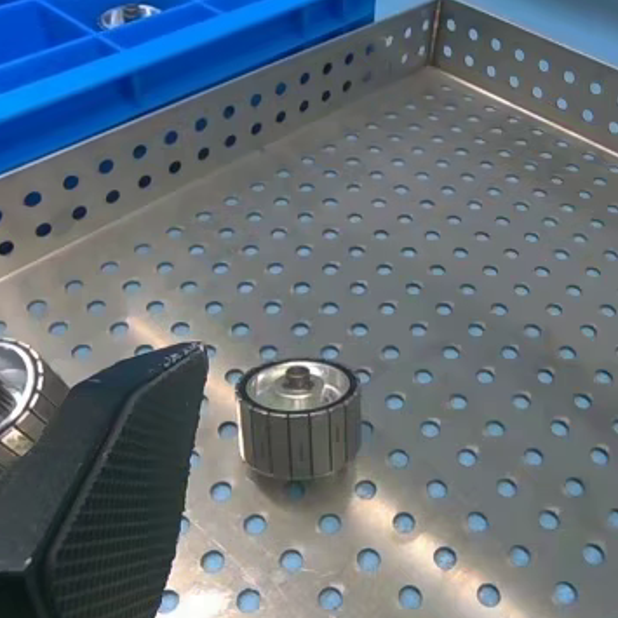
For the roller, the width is 3.5 cm.
